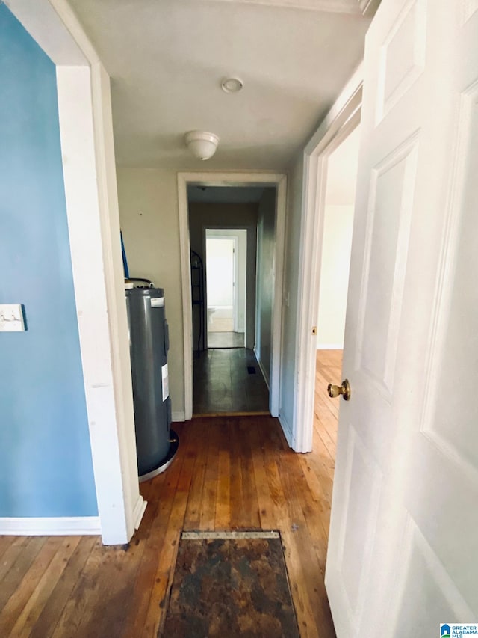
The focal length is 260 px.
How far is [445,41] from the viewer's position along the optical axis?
470mm

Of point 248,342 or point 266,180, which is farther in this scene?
point 248,342

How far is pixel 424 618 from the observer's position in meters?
0.52

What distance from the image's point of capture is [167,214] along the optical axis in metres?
2.10

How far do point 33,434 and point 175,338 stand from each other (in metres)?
1.18

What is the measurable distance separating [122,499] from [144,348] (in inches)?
30.7

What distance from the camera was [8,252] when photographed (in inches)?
43.4

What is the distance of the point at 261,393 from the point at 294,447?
0.98 meters

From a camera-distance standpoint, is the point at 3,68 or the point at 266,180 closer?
the point at 3,68

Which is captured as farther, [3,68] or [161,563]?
[161,563]

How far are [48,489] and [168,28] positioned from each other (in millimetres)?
2019

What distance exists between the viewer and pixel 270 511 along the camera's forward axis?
1.47 m

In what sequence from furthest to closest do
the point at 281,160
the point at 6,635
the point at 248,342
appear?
the point at 248,342
the point at 281,160
the point at 6,635

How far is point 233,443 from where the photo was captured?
208 centimetres

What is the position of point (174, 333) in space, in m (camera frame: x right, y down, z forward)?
(-0.57, 0.13, 2.27)

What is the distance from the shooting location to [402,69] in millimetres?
605

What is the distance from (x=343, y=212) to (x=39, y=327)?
4.32m

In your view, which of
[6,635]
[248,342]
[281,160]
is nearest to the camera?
[6,635]

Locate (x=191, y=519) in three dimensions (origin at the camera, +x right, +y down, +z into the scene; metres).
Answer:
(-0.26, 1.10, 1.43)

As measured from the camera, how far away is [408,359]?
57cm

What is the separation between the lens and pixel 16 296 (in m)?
1.13

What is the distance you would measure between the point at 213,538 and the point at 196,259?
11.9 feet

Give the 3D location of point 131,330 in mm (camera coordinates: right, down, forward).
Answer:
(-651, 68, 1573)
